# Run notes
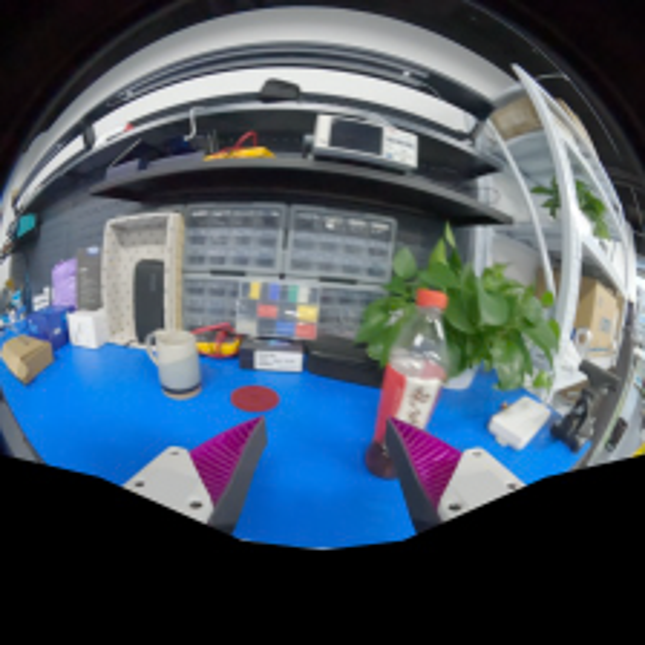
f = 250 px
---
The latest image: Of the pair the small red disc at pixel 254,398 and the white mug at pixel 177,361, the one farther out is the small red disc.
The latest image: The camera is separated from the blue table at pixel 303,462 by 28.6 cm.
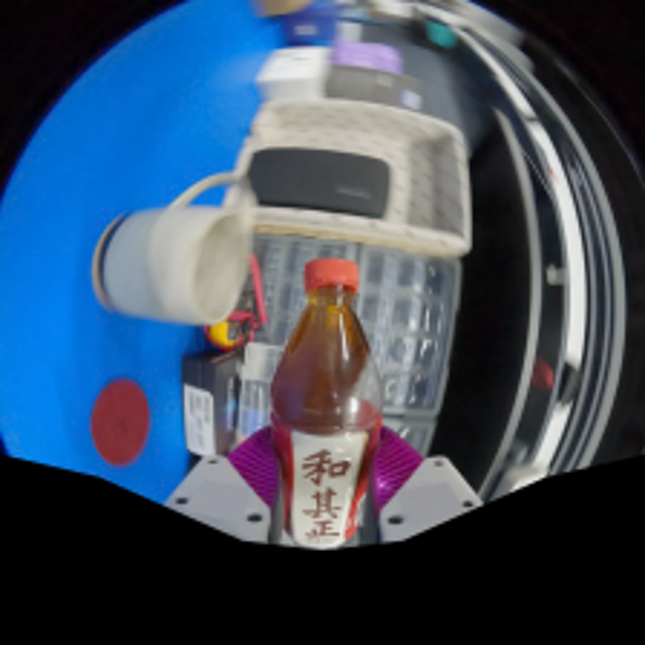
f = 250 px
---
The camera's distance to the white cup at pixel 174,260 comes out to 11.2 cm.
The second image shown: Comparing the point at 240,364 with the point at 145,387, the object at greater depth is the point at 240,364.
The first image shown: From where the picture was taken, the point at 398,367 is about 23.2 cm away.
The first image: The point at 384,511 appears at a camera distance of 20.7 cm.
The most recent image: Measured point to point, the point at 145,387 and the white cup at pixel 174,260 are 16.7 cm apart.
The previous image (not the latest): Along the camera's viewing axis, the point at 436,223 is 79.6 cm out.
